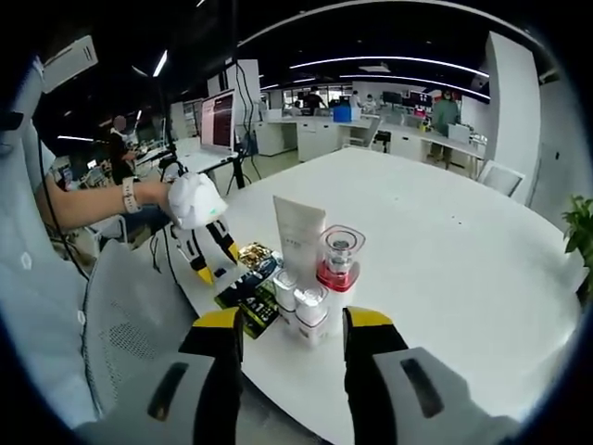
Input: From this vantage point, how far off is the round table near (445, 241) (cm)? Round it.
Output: The depth of the round table near (445, 241) is 37 centimeters.
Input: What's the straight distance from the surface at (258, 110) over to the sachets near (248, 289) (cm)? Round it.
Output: The distance separating the surface at (258, 110) and the sachets near (248, 289) is roughly 398 centimeters.
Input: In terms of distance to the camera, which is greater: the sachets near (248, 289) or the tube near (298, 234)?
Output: Of the two, the sachets near (248, 289) and the tube near (298, 234), the farther is the sachets.
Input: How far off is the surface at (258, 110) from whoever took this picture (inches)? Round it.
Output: The estimated depth of the surface at (258, 110) from the camera is 136 inches.
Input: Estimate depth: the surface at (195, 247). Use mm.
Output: The surface at (195, 247) sits 286 millimeters from the camera.
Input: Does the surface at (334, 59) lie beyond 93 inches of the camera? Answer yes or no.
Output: yes
